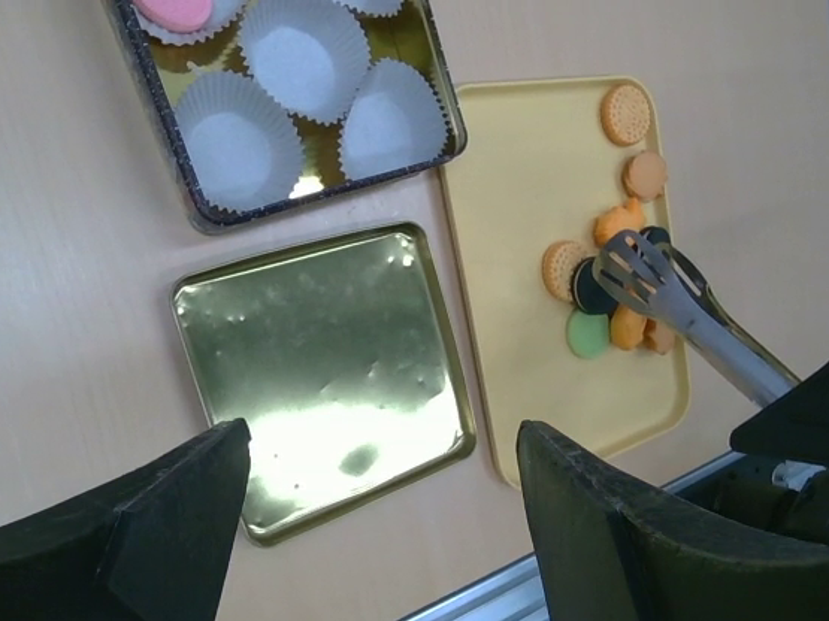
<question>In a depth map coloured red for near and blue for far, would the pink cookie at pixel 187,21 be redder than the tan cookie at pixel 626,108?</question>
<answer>Yes</answer>
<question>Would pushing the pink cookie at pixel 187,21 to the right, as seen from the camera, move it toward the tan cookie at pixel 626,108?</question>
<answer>Yes</answer>
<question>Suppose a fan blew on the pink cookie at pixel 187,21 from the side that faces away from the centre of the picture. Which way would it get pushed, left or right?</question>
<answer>Right</answer>
